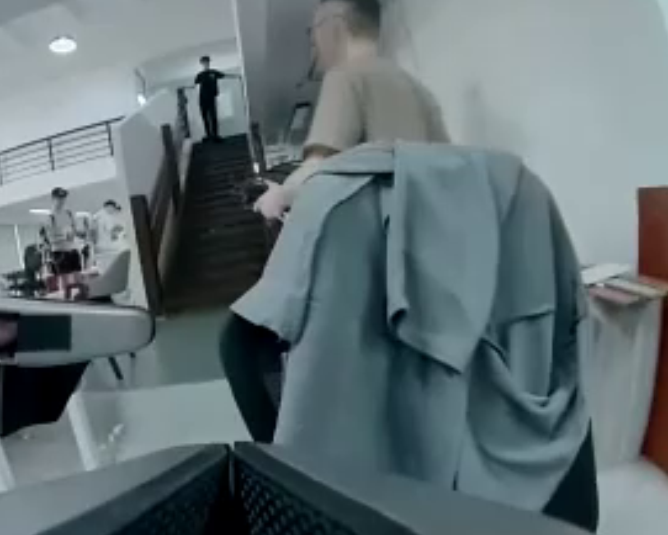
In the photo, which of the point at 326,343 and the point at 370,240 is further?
the point at 370,240

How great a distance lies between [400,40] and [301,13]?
2.947 ft

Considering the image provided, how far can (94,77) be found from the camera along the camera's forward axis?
18.279 feet

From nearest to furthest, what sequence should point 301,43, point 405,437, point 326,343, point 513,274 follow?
point 326,343, point 405,437, point 513,274, point 301,43

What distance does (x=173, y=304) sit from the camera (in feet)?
12.52

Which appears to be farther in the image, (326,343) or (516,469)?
(516,469)

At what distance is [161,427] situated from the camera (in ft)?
6.07

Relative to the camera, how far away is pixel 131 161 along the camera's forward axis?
345.4 cm

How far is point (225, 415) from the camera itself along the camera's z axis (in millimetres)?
1935

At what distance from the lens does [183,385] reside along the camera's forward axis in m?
1.94

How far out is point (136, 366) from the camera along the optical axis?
2213 millimetres

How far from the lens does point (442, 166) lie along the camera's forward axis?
0.43 metres

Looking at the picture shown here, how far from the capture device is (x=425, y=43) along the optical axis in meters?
2.61

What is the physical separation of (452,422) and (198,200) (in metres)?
5.48

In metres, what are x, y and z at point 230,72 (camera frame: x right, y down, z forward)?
(-1.870, -3.844, 6.562)

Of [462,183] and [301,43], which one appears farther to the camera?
[301,43]

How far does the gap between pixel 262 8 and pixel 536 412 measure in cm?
288.4

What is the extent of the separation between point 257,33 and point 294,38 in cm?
82.6

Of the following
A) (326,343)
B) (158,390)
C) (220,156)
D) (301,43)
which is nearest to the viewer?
(326,343)

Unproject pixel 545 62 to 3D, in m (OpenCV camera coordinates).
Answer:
(1.044, -0.932, 1.607)

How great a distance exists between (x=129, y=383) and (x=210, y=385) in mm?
523

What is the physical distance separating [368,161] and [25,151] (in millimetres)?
8069

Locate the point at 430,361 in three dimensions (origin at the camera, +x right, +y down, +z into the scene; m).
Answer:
(0.104, 0.098, 0.400)
